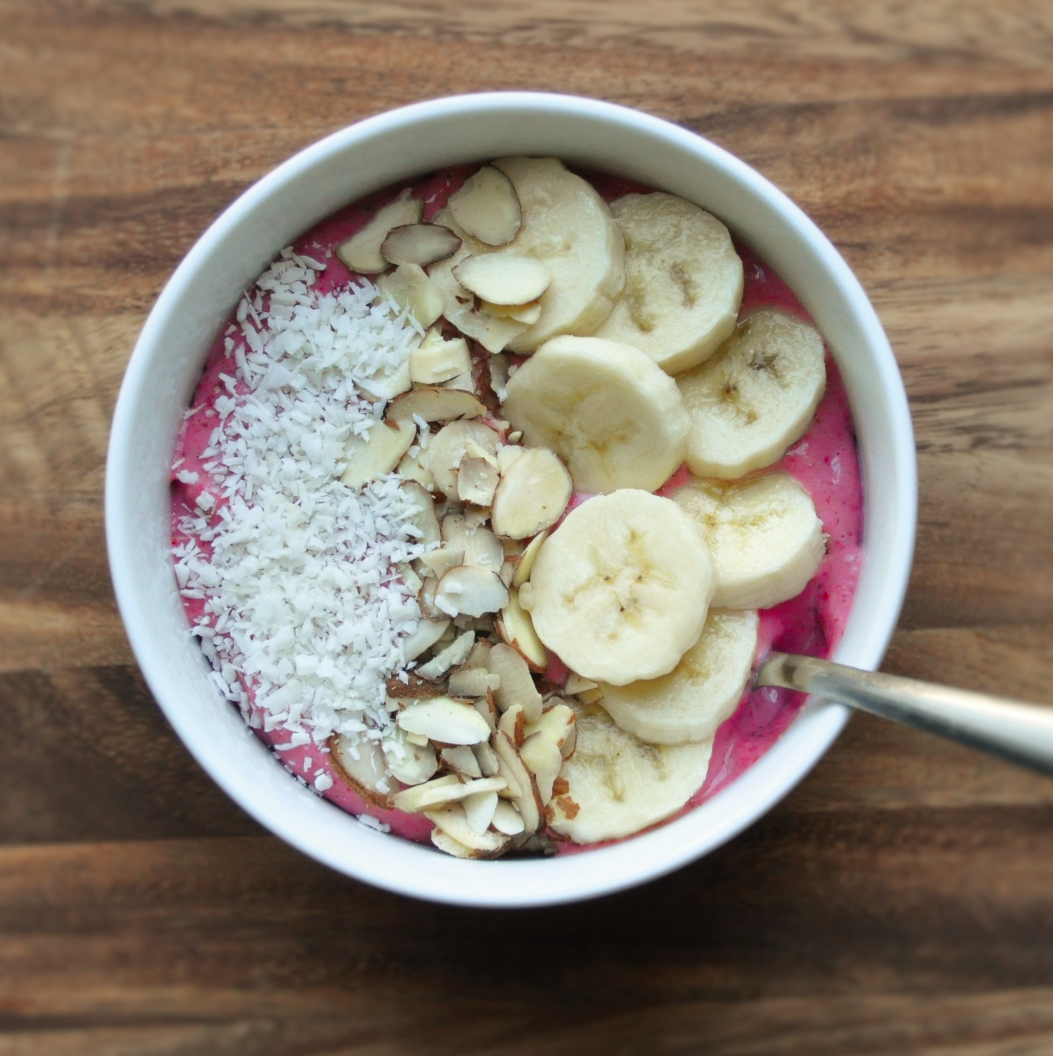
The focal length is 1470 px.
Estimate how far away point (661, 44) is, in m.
0.289
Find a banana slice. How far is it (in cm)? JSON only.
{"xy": [550, 242], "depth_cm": 26.4}
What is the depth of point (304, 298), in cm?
26.4
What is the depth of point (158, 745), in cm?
29.5
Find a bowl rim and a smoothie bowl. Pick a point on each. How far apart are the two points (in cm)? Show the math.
Bowl rim: pixel (561, 865), depth ≈ 25.7 cm
Smoothie bowl: pixel (506, 500), depth ≈ 26.0 cm
Offset across the image ≈ 6.4 cm
Depth offset = 26.0 − 25.7 = 0.3 cm
Total distance = √(offset across the image² + depth offset²) = √(6.4² + 0.3²) = 6.4 cm
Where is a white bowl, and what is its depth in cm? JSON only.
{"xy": [308, 206], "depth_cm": 26.0}
